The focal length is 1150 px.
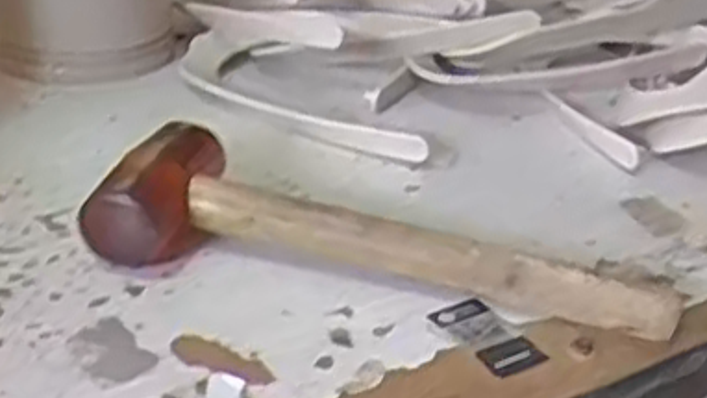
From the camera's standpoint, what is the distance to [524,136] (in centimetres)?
75.6

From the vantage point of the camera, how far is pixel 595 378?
544mm

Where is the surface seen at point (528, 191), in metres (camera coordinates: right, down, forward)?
(0.106, -0.004, 0.694)

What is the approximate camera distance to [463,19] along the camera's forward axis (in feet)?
2.76

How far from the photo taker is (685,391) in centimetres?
57.9

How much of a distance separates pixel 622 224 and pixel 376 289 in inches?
6.89

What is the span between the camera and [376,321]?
556mm

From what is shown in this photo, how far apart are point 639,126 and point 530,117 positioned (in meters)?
0.07

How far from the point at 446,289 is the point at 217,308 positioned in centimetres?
11.4

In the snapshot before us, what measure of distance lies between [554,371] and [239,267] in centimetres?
16.8

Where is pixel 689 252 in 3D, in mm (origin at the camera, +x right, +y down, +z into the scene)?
(187, 30, 636)

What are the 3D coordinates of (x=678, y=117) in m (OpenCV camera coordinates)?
(0.207, -0.052, 0.733)

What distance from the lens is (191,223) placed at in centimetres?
59.6

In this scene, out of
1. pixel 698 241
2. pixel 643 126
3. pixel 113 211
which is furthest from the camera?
pixel 643 126

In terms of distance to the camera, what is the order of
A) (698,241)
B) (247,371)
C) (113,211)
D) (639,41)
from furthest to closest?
(639,41)
(698,241)
(113,211)
(247,371)

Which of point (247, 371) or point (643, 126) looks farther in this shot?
point (643, 126)

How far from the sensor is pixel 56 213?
0.64 m

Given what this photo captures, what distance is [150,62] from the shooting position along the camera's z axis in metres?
0.81

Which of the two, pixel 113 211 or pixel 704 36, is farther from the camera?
pixel 704 36

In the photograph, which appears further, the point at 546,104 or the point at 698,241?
the point at 546,104

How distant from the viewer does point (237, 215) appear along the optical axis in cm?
58.8

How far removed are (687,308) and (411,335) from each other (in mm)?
146

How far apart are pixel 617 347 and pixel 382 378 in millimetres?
119
